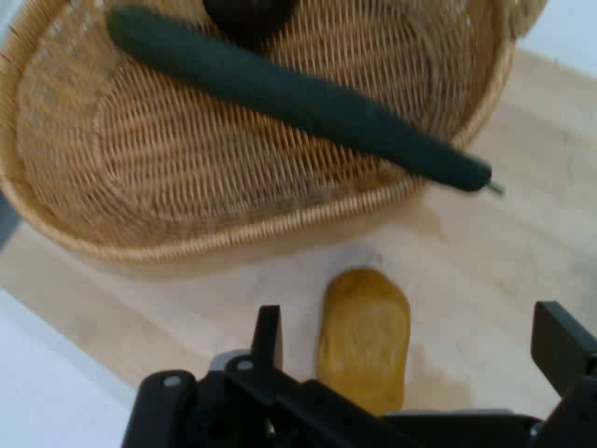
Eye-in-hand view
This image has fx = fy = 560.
> Determine the physical width of the cucumber @ x=299, y=97. (Unit: centimetres) A rough figure will do.
About 3 cm
> how far away is the basket @ x=139, y=186 from the camera in this shot
(Unit: centimetres) A rough figure will do.
About 44 cm
> Depth estimate for the cucumber @ x=299, y=97, please. (Unit: centimetres) A rough figure will do.
About 35 cm
